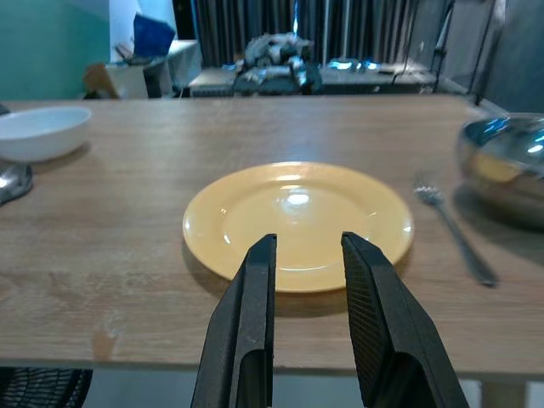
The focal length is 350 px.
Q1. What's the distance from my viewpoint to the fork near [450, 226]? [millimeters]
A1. It's roughly 319 millimeters from the lens.

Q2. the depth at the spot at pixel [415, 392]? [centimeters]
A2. Roughly 6.4 centimeters.

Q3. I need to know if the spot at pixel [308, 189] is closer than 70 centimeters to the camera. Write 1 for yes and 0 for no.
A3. 1

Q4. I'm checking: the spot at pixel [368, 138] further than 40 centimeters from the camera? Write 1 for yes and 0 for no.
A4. 1

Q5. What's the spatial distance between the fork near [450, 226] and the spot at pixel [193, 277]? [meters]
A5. I get 0.234 meters.

